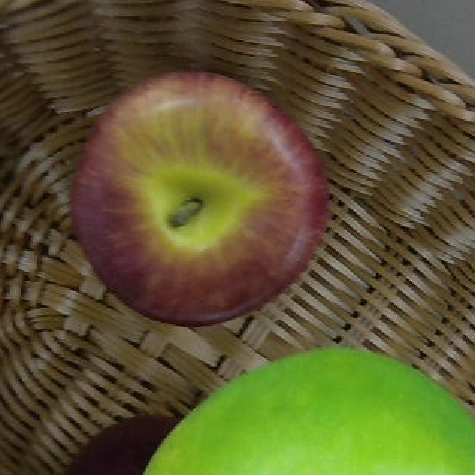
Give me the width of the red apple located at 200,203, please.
68 millimetres
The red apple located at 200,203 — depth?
192 millimetres
